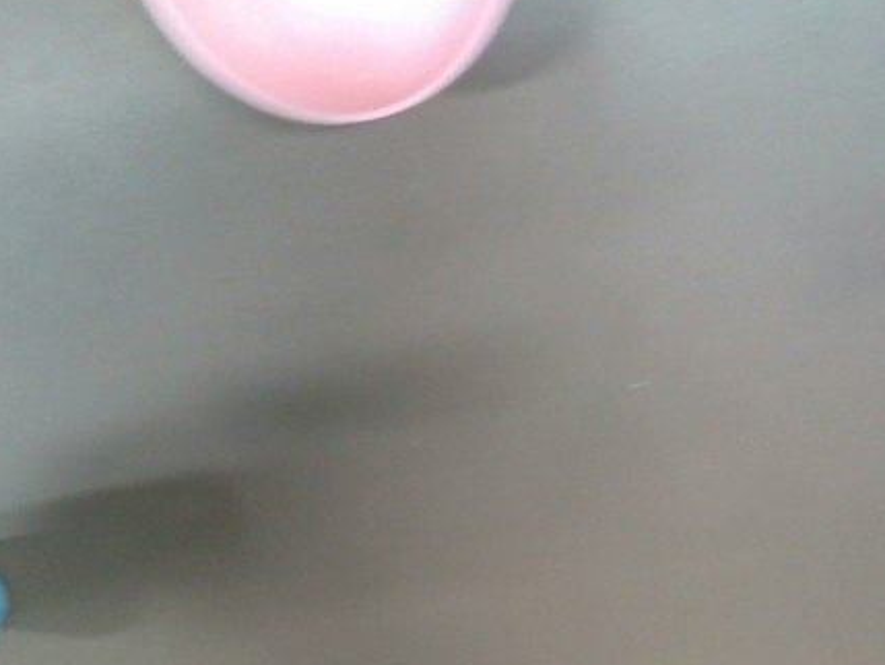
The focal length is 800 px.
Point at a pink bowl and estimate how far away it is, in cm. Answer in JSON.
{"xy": [318, 29], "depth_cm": 31.2}
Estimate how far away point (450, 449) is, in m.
0.419
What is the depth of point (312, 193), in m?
0.359
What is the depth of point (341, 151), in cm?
35.0
